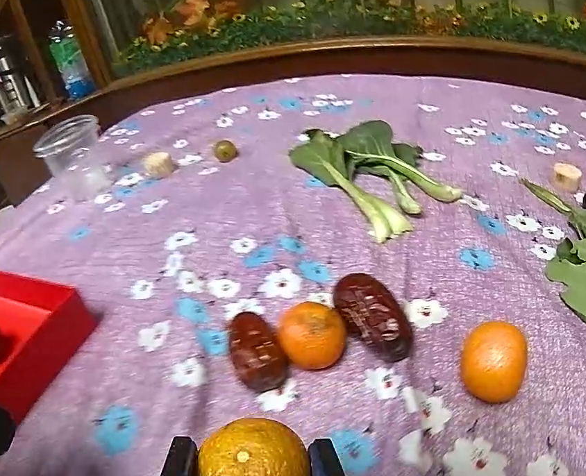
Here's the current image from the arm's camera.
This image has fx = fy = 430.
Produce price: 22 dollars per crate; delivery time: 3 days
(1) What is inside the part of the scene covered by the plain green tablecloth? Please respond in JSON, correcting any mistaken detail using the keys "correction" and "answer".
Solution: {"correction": "The tablecloth is not plain green; it is purple with white and blue flowers.", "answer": "Fruits, leafy vegetables, a clear container and part of a red box are on it."}
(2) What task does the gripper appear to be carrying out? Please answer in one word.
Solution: Grasping
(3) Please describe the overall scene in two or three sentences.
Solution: A table covered with a purple floral cloth holds an assortment of produce, including orange fruits, dark brown date-like fruits and leafy green vegetables. A clear plastic container and part of a red box are visible on the left, while a gripper at the bottom edge is positioned around a round yellow-orange fruit. Behind the table, there is a wooden ledge with greenery and small yellow flowers.
(4) In terms of distance from the camera, does the point at x=50, y=223 exceed the point at x=289, y=304? Return JSON.
Solution: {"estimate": true}
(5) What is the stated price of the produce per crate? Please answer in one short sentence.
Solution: The produce costs 22 dollars per crate.
